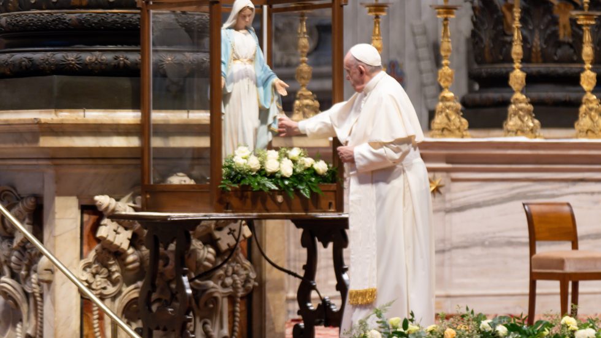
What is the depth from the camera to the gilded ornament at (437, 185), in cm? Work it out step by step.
Edges: (435, 177), (435, 195)
Actual size across the line of sight ≈ 11.9 cm
Size in pixels = 195 − 177 = 18 px
Focal length ≈ 2670 px
Depth = focal length × actual size ÷ size in pixels = 2670 × 11.9 ÷ 18 = 1765.2 cm
